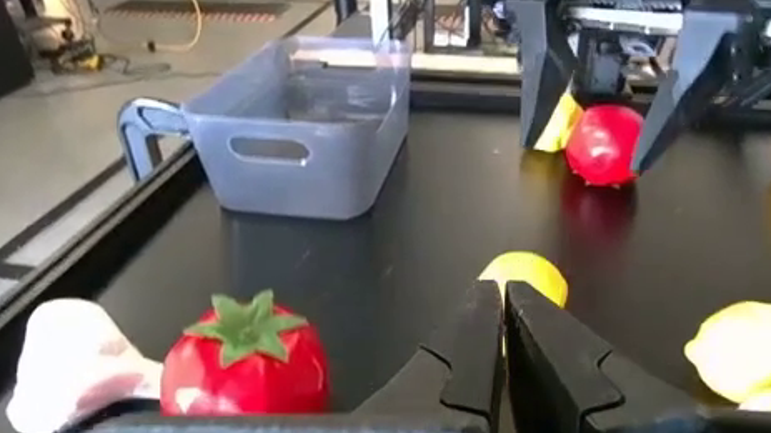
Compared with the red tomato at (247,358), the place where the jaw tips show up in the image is higher.
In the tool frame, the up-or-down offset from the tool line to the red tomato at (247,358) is 7.2 cm down.
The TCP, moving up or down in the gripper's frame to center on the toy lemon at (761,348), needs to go 8.9 cm down.
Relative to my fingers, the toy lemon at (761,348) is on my right.
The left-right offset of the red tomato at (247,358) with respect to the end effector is 9.4 cm left.
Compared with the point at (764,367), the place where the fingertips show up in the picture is higher.
